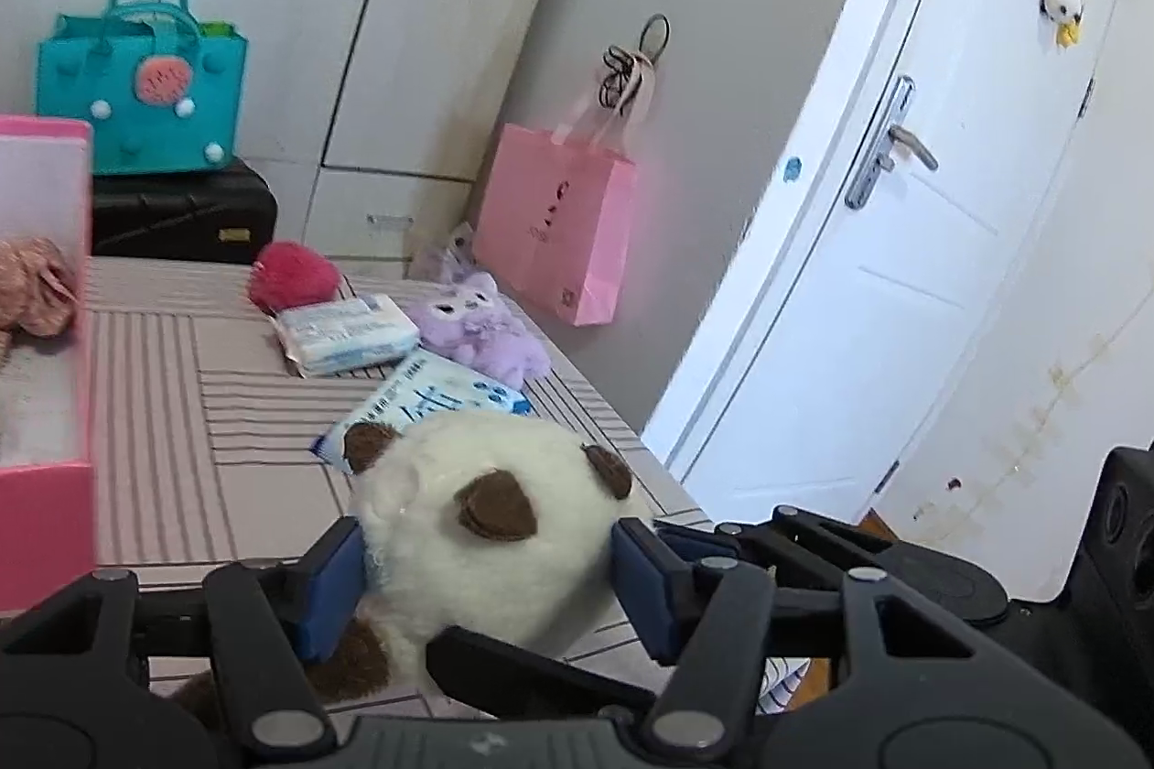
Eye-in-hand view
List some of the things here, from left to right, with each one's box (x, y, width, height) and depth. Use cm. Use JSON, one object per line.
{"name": "black case", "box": [92, 160, 185, 105], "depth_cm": 91.2}
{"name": "red fuzzy ball", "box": [248, 242, 93, 71], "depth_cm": 43.0}
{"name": "white tissue pack", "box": [272, 294, 147, 82], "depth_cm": 40.7}
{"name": "blue white packet", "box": [312, 349, 220, 123], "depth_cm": 40.0}
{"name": "purple plush toy", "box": [404, 273, 147, 116], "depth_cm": 44.6}
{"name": "pink paper bag", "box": [473, 52, 181, 274], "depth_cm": 106.7}

